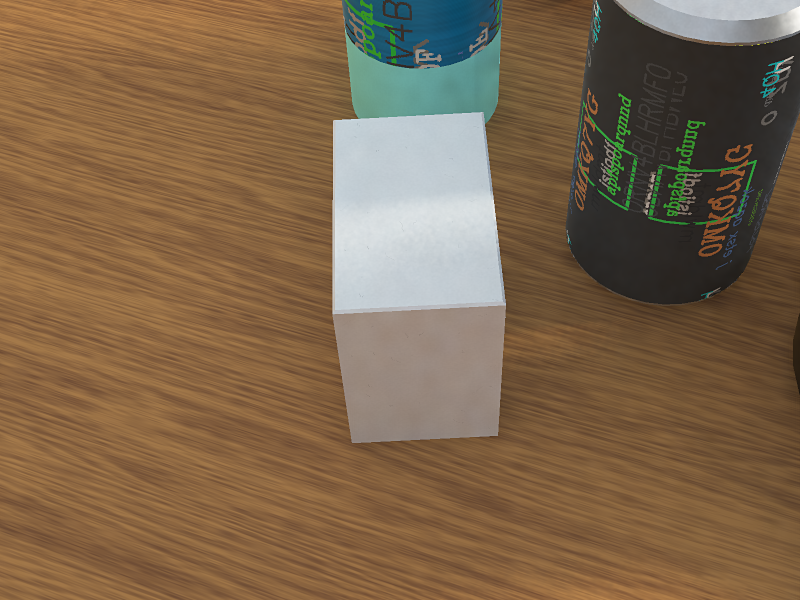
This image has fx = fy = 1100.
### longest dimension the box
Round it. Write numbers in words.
Ten centimetres

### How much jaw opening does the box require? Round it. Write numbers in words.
Five centimetres

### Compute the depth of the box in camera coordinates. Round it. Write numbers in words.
Thirty centimetres

